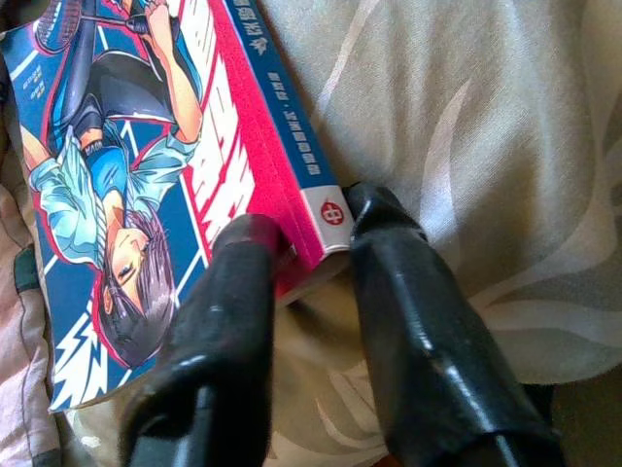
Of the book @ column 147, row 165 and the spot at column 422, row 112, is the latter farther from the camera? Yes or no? No.
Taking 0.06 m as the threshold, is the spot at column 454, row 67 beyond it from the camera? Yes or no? Yes.
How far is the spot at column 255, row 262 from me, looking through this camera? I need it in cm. Somewhere near 7.1 cm.
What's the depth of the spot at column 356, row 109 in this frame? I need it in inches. Close to 3.8 in.
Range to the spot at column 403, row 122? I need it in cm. Around 9.4 cm.
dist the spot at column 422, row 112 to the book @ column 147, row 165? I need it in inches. Somewhere around 4.8 in.
